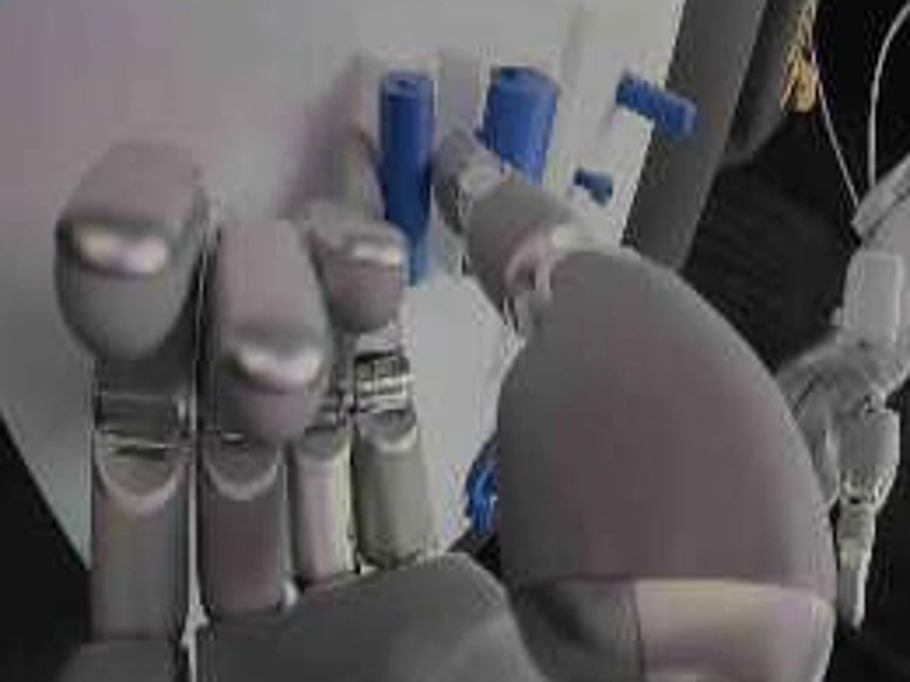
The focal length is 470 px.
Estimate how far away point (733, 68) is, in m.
0.471
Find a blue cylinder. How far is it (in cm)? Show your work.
Location: (516, 124)
Edges: (483, 114), (551, 127)
Size in pixels = sqrt((551 - 483)^2 + (127 - 114)^2) = 69 px
Physical size: about 2.1 cm
Distance from the camera = focal length * physical size / size in pixels = 470 * 2.1 / 69 = 14.3 cm
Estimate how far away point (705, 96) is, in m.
0.417
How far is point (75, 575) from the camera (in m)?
0.118
